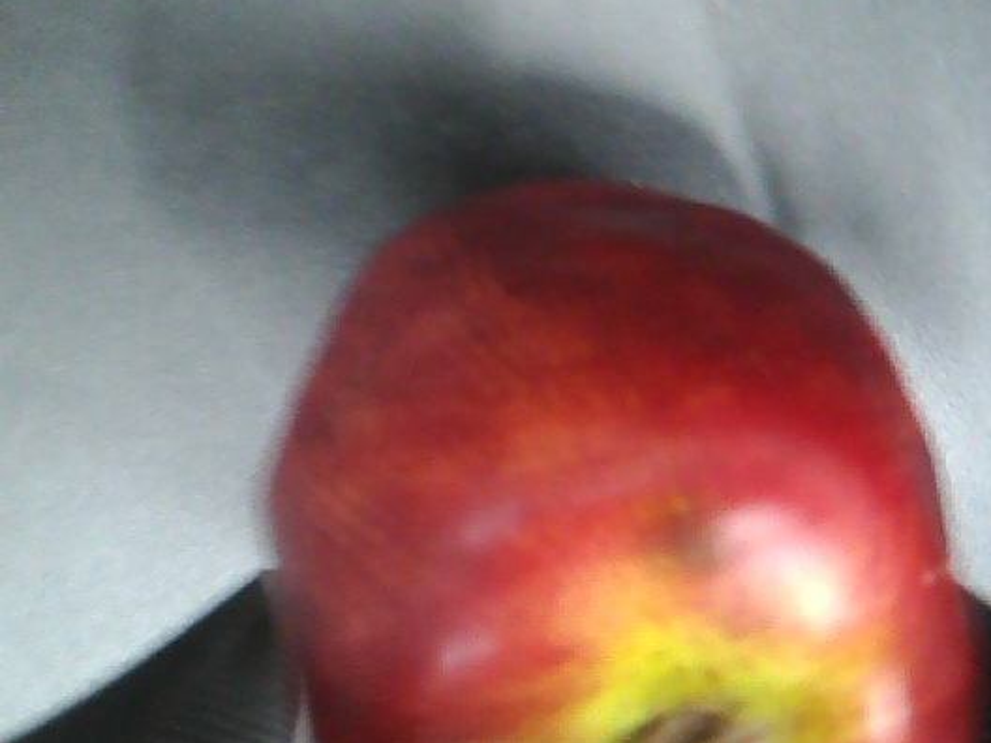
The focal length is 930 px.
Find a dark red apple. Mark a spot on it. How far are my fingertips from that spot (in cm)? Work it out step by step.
Where the fingertips would meet: pixel (603, 639), depth ≈ 12.0 cm
Dark red apple: pixel (624, 603), depth ≈ 7.8 cm
Forward = object depth − fingertip depth = 7.8 − 12.0 = -4.2 cm
Right of the fingertips ≈ 0.2 cm
Down from the fingertips ≈ -1.4 cm
Straight-line distance = √(forward² + right² + down²) = √((-4.2)² + 0.2² + (-1.4)²) = 4.4 cm
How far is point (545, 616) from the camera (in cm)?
7.8
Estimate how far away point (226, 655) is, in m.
0.092
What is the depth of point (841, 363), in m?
0.087
